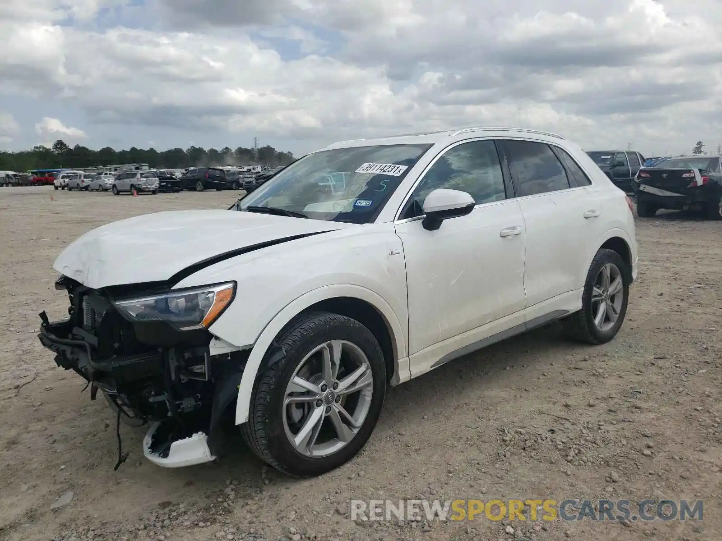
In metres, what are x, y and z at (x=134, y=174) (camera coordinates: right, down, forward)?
(-14.55, -6.18, 37.31)

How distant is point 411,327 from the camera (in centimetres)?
328

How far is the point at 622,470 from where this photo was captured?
2.95 meters

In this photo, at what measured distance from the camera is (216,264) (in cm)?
266

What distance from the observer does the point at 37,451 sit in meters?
3.34

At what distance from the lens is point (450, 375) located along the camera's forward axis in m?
4.34

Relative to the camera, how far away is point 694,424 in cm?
343

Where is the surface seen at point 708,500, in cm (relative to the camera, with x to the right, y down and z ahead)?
(160, 106, 269)

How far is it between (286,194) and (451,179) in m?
1.12

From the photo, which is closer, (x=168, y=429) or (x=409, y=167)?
(x=168, y=429)

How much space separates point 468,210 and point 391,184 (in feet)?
1.62

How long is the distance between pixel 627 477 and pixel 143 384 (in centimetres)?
239

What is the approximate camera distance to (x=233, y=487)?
292cm

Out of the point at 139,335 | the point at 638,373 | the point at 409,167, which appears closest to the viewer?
the point at 139,335

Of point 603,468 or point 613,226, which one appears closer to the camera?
point 603,468

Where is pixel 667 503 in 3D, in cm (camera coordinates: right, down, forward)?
(141, 107, 267)

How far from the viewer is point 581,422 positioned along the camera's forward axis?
3490 millimetres

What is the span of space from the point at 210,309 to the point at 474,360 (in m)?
2.69

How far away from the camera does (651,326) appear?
537cm

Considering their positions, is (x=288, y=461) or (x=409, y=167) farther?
(x=409, y=167)

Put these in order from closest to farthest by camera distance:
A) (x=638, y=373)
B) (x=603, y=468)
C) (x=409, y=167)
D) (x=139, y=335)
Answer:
1. (x=139, y=335)
2. (x=603, y=468)
3. (x=409, y=167)
4. (x=638, y=373)

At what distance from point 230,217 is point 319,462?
60.4 inches

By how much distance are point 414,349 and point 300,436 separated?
2.80 feet
